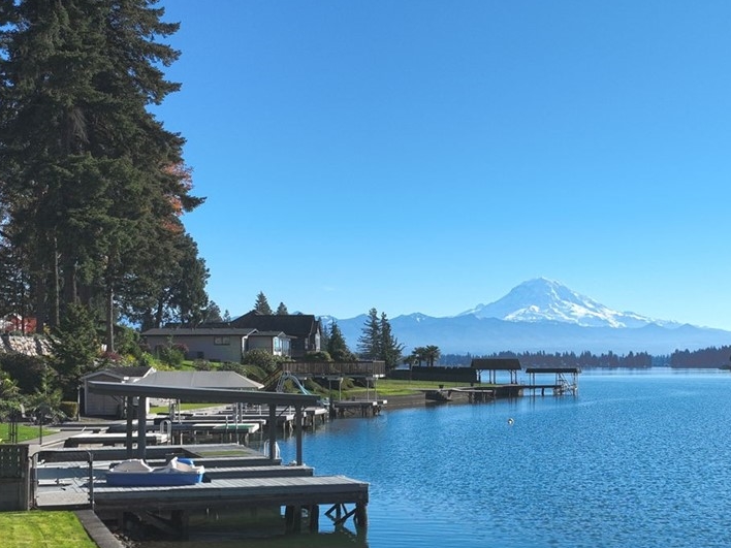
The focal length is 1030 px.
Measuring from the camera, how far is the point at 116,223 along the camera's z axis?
48508 mm

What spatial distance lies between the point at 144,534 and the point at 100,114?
95.0 ft

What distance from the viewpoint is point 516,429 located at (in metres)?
65.7

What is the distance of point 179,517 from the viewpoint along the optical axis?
26490 millimetres

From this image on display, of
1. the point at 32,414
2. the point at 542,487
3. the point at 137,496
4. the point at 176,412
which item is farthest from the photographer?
the point at 176,412

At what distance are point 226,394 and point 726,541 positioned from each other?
14831mm

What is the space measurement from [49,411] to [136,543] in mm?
20904

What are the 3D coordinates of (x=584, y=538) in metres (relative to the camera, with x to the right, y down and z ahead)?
(5.64, 6.82, 25.51)

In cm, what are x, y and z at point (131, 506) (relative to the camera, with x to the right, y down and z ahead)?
(-558, 564, 2519)

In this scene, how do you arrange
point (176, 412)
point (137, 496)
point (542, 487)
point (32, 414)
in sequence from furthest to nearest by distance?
point (176, 412) → point (32, 414) → point (542, 487) → point (137, 496)

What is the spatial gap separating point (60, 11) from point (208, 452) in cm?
2219

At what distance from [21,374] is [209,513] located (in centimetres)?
2283

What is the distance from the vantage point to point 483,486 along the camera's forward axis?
36359 mm

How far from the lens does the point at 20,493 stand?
23041 mm

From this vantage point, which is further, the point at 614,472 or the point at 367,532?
the point at 614,472

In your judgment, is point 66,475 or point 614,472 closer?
point 66,475

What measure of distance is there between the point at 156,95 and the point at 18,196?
9.06 metres

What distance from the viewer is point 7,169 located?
51.5m

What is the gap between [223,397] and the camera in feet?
103

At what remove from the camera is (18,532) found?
65.6 feet

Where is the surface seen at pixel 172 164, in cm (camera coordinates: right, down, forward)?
(-1041, -583, 5976)

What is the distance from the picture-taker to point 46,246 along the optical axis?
5016 cm
